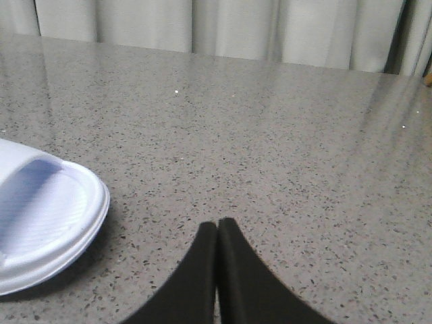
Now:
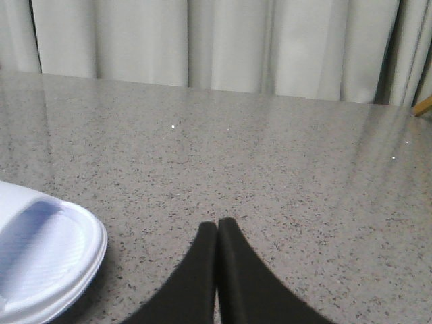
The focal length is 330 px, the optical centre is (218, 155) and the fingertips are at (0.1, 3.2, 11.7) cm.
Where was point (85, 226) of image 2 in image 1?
[87, 186]
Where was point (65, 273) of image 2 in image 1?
[65, 230]
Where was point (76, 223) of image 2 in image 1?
[78, 183]
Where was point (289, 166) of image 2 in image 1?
[296, 133]
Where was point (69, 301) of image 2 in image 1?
[70, 258]
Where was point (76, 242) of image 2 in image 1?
[77, 201]
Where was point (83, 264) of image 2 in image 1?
[84, 223]
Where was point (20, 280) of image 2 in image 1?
[20, 236]
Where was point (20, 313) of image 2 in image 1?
[20, 268]
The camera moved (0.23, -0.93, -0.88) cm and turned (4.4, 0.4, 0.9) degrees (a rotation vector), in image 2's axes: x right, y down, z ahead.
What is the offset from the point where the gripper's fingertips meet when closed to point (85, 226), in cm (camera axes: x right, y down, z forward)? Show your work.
Match in image 1: (87, 186)
Lens distortion: small
With the camera's turn undone = (87, 186) rotated by (-4.4, -0.4, -0.9) degrees = (84, 214)
Parallax in y = 214 - 226 = -12 px
Pixels from centre = 214 - 155 = 59 px
Depth = (focal length * move down - pixels from centre * move ahead) / parallax = (330 * (-0.93) - 59 * (-0.88)) / (-12) = (-306.9 - (-51.92)) / (-12) = -254.98 / (-12) = 21.2 cm
Right of the camera = (x - centre x) * depth / focal length = (85 - 218) * 21.2 / 330 = -8.5 cm
Down from the camera = (y - centre y) * depth / focal length = (226 - 155) * 21.2 / 330 = 4.6 cm
Offset = (right, down, depth) - fingertips = (-8.5, 4.6, 21.2) - (0.1, 3.2, 11.7) = (-8.6, 1.4, 9.5) cm
Would closing now pinch that exact spot? no
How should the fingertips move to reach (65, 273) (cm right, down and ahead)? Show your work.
Match in image 1: (65, 230)
Lens distortion: small
With the camera's turn undone = (65, 230) rotated by (-4.4, -0.4, -0.9) degrees = (60, 260)
Parallax in y = 260 - 273 = -13 px
Pixels from centre = 260 - 155 = 105 px
Depth = (focal length * move down - pixels from centre * move ahead) / parallax = (330 * (-0.93) - 105 * (-0.88)) / (-13) = (-306.9 - (-92.4)) / (-13) = -214.5 / (-13) = 16.5 cm
Right of the camera = (x - centre x) * depth / focal length = (65 - 218) * 16.5 / 330 = -7.7 cm
Down from the camera = (y - centre y) * depth / focal length = (273 - 155) * 16.5 / 330 = 5.9 cm
Offset = (right, down, depth) - fingertips = (-7.7, 5.9, 16.5) - (0.1, 3.2, 11.7) = (-7.8, 2.7, 4.8) cm
Would closing now pinch that exact spot? no
